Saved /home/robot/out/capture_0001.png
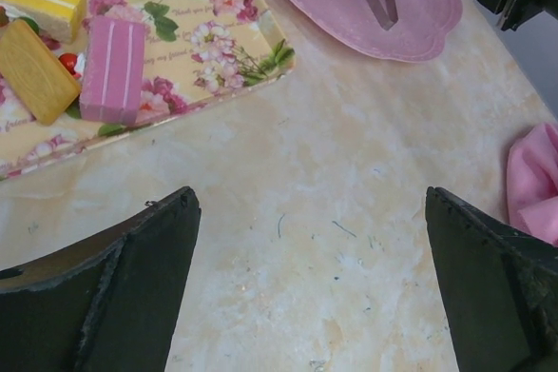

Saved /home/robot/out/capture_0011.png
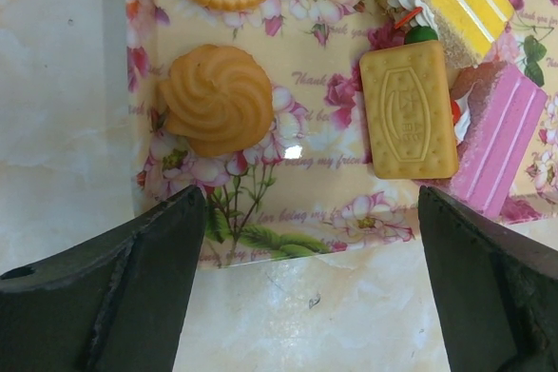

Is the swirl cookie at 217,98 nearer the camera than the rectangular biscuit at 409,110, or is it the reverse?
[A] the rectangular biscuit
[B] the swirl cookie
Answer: B
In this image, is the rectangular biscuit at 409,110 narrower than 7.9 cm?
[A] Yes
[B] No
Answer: A
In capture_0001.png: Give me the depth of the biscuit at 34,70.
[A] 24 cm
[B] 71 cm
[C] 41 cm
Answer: A
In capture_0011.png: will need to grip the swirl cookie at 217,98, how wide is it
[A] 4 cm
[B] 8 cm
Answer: A
